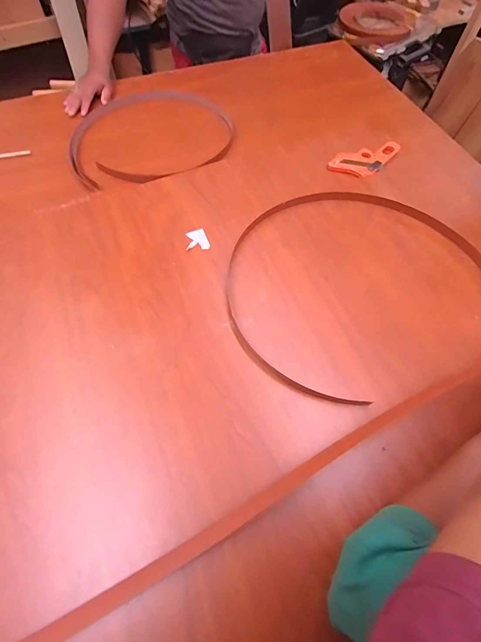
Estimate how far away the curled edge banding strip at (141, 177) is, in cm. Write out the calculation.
Edge pixels: (68, 157), (228, 116)
Actual size ≈ 40.4 cm
Size in pixels = √((228 - 68)² + (157 - 116)²) = 165 px
Focal length ≈ 330 px
Depth = focal length · actual size / size in pixels = 330 · 40.4 / 165 = 80.8 cm
